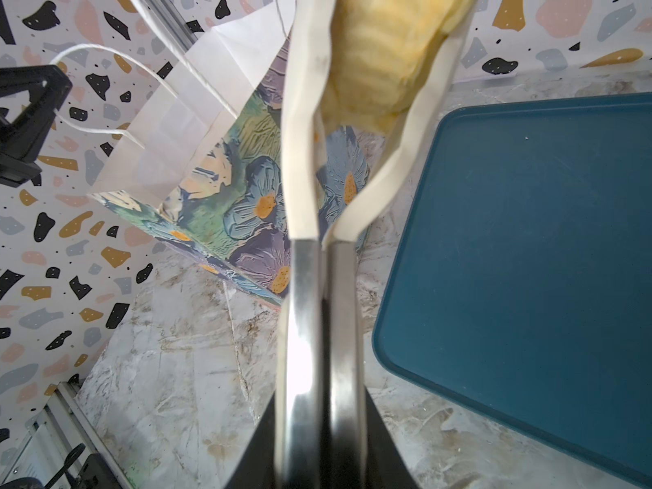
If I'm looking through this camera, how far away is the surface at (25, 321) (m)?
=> 0.497 m
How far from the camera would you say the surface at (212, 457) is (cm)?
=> 35.4 cm
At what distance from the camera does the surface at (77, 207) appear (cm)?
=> 53.3 cm
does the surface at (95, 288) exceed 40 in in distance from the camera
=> no
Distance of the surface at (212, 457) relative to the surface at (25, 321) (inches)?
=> 17.8 in
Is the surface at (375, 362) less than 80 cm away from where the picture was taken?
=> yes
